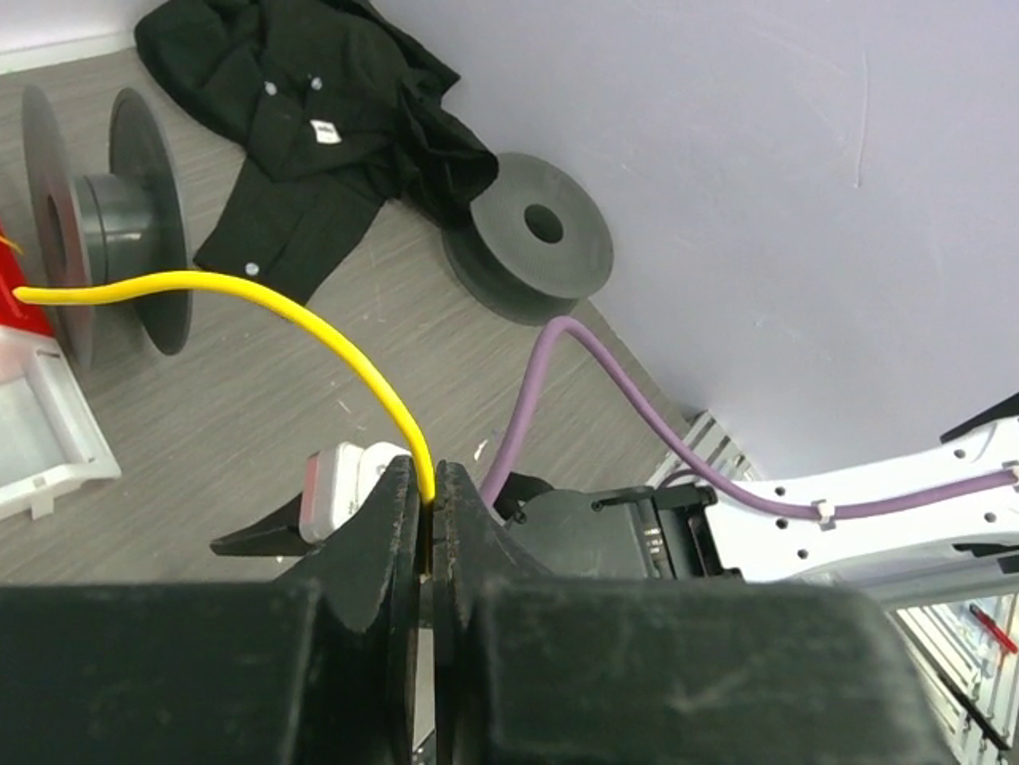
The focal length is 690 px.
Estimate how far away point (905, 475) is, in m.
0.364
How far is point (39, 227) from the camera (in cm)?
54.0
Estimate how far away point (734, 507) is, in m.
0.367
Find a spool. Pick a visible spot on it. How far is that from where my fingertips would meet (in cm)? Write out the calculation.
Where the fingertips would meet: pixel (423, 469), depth ≈ 14.9 cm
Spool: pixel (530, 255), depth ≈ 76.4 cm
Ahead = object depth - fingertip depth = 76.4 - 14.9 = 61.5 cm
Right of the fingertips ≈ 11.0 cm
Down from the fingertips ≈ -16.3 cm
Distance = √(ahead² + right² + down²) = √(61.5² + 11.0² + (-16.3)²) = 64.6 cm
